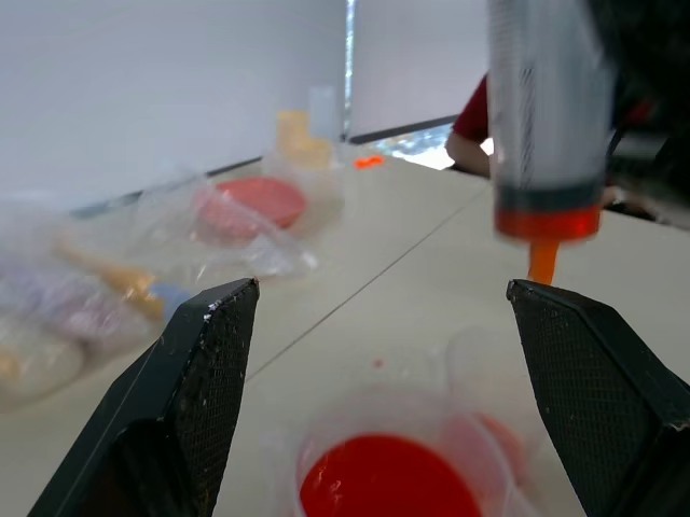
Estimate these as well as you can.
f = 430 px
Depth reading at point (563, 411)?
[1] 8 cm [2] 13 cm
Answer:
[1] 8 cm
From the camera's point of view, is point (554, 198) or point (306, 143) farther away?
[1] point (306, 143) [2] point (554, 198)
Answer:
[1] point (306, 143)
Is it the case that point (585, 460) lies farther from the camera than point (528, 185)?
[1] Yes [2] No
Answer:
[2] No
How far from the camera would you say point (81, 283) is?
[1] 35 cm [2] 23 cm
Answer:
[1] 35 cm
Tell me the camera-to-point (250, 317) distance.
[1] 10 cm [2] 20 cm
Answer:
[1] 10 cm
